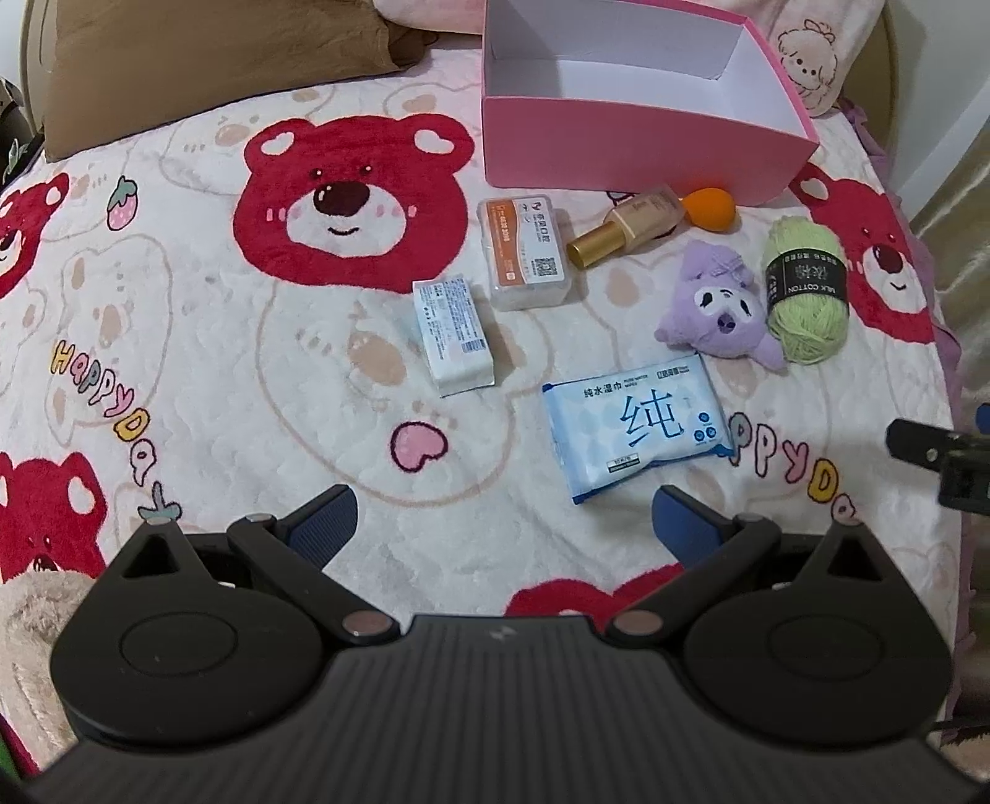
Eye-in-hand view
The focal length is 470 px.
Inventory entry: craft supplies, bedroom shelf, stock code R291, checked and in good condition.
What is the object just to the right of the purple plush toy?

It is a ball of light green yarn with a black paper band.

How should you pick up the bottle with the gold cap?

Grip it gently but firmly around its body, since it may be glass, and avoid pulling on the cap.

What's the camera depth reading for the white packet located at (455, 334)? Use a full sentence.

The camera is separated from the white packet located at (455, 334) by 269 mm.

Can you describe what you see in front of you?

I see a bed with a cartoon bear blanket, on which small items such as a plush toy, yarn, packets and a bottle lie near an open pink box, with my gripper in the foreground.

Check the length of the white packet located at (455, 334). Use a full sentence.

The span of the white packet located at (455, 334) along its longest direction is 69 mm.

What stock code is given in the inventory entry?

The stock code is R291.

